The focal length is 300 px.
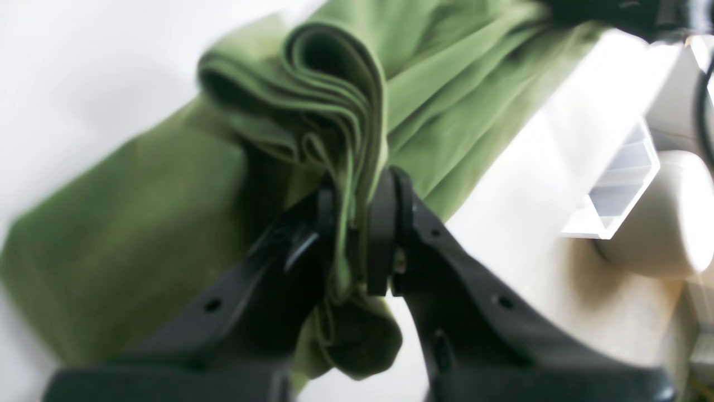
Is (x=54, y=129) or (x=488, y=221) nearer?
(x=54, y=129)

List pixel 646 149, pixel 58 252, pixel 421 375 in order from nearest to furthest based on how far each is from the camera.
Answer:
pixel 58 252
pixel 421 375
pixel 646 149

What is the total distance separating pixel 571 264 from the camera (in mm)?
1630

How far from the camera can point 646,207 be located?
1.435 metres

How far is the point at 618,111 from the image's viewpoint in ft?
1.076

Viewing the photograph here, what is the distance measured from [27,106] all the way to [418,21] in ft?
0.658

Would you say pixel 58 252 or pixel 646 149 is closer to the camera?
pixel 58 252

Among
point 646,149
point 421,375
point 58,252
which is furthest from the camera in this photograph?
point 646,149

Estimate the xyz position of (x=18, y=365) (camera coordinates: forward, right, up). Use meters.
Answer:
(0.127, -0.149, -0.070)

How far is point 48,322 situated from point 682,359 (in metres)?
3.107

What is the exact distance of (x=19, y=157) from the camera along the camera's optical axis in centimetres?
12.9

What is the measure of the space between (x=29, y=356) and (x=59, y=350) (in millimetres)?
20

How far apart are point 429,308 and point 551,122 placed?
0.272 meters

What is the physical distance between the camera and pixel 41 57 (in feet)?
0.434

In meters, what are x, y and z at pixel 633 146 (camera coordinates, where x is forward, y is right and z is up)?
(1.532, 1.383, 0.295)

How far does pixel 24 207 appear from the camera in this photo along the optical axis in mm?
129

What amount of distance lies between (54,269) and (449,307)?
149mm

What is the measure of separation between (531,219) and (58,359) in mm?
311

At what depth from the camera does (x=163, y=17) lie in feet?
0.487

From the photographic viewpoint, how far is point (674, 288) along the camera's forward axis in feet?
6.433

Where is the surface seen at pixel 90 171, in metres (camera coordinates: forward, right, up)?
(0.124, -0.113, 0.014)

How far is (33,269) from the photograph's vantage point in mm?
116

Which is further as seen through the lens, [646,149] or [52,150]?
[646,149]
